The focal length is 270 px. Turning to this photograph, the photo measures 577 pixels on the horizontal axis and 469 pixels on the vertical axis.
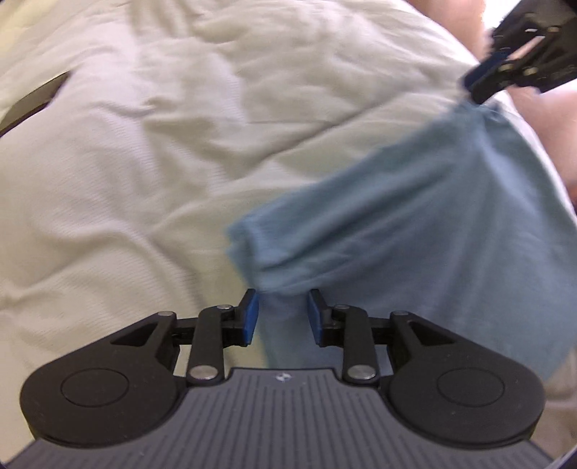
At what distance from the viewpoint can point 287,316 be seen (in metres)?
0.157

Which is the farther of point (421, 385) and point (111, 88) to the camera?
point (111, 88)

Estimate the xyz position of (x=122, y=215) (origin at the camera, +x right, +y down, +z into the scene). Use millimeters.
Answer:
(-127, -17, 185)

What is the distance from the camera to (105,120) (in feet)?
0.645

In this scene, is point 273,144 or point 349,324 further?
point 273,144

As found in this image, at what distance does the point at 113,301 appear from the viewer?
176 millimetres

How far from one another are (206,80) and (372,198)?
6.86 inches

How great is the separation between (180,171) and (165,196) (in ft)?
0.069

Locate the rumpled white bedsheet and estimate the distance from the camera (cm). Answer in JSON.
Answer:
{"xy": [144, 162], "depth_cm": 19.2}

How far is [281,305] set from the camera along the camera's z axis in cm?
15.6

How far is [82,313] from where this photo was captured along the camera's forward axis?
0.177 m

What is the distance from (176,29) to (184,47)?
0.056 meters

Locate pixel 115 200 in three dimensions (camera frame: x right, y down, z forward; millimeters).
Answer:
(-136, -30, 187)

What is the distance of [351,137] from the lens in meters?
0.174

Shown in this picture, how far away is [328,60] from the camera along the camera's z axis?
19.8 centimetres

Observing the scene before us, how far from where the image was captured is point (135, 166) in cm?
19.1

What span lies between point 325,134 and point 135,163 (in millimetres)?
150

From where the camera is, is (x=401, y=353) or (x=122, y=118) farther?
(x=122, y=118)

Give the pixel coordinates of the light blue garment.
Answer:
(415, 231)
